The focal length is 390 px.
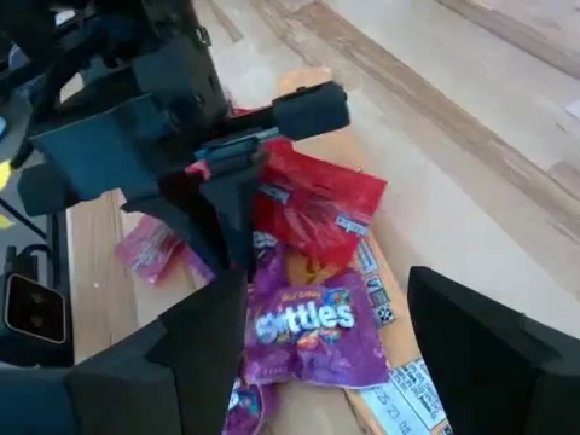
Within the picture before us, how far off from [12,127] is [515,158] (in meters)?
2.369

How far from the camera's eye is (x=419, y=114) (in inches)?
11.30

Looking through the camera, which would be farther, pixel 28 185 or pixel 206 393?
pixel 28 185

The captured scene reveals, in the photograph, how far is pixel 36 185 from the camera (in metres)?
0.196

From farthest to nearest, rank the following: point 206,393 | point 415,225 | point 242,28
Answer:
point 242,28 → point 415,225 → point 206,393

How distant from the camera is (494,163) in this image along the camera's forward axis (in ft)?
0.801

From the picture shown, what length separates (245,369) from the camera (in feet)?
0.650

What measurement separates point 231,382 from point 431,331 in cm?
4.8

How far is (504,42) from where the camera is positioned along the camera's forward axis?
0.986ft

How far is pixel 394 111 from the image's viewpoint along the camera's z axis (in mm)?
297

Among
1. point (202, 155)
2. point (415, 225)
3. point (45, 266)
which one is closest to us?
point (202, 155)

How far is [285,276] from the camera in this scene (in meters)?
0.222

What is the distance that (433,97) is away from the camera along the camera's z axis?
29.2 cm

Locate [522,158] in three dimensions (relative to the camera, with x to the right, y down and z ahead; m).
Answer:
(0.144, -0.036, 0.240)

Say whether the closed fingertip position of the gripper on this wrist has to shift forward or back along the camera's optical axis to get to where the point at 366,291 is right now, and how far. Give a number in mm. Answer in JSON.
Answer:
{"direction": "forward", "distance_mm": 93}

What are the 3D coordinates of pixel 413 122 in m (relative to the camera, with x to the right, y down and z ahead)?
(0.090, -0.069, 0.285)

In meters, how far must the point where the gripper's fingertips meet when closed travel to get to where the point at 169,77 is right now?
0.108

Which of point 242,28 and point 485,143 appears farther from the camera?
point 242,28

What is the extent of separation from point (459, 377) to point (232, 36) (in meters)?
0.441

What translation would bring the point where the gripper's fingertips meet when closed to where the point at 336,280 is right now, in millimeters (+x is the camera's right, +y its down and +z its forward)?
(13, 15, 99)

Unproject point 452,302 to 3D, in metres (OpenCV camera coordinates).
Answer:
(0.034, 0.018, 0.082)

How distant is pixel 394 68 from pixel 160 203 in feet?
0.753

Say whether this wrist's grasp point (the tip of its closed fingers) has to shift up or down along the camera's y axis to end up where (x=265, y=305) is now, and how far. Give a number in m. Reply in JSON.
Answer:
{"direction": "down", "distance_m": 0.027}

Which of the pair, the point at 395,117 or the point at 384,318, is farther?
the point at 395,117

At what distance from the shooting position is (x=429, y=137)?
10.73 inches

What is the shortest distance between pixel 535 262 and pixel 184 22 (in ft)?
0.704

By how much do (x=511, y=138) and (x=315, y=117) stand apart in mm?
147
